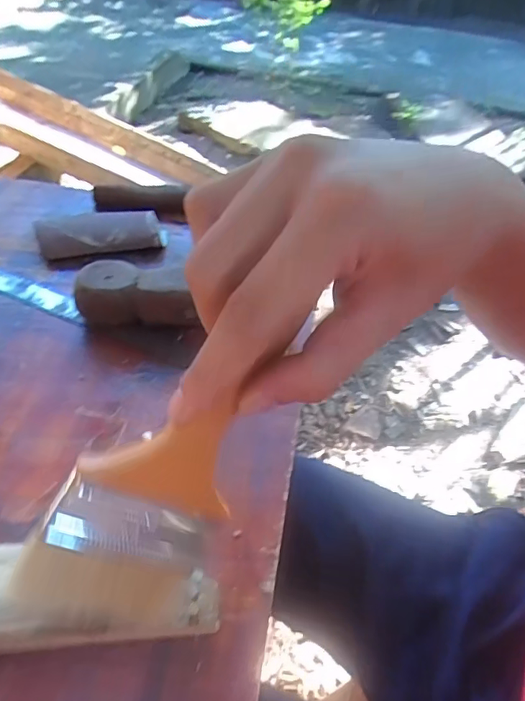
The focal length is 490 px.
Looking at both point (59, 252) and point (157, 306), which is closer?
point (157, 306)

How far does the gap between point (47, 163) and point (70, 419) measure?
243.0cm

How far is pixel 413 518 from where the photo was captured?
1.581ft

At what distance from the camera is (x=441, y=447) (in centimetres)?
145.2

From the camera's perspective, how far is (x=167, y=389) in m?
0.337

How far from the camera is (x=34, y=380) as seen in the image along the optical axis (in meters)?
0.340

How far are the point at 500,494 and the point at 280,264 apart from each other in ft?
4.656

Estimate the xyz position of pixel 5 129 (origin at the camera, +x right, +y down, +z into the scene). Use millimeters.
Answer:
(-1271, -1093, 2437)

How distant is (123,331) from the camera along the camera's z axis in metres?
0.364

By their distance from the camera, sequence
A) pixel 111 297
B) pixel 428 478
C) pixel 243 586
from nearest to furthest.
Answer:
pixel 243 586, pixel 111 297, pixel 428 478

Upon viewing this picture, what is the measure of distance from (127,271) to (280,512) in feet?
0.663

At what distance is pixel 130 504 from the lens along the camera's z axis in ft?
0.613

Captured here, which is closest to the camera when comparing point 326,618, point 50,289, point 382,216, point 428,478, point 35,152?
point 382,216

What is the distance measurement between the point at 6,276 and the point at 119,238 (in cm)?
9.8

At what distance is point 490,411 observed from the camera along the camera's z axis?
1.596 metres

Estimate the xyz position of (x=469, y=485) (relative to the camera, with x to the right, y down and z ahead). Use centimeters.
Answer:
(57.1, 37.3, 136.2)

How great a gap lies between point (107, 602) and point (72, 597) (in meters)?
0.016

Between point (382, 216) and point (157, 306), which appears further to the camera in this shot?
point (157, 306)

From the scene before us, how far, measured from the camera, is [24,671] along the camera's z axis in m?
0.220

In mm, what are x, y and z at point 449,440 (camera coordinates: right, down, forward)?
(558, 268, 1474)

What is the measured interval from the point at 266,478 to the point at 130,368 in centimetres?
12.7

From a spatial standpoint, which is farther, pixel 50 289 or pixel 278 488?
pixel 50 289

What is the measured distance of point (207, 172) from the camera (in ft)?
8.981
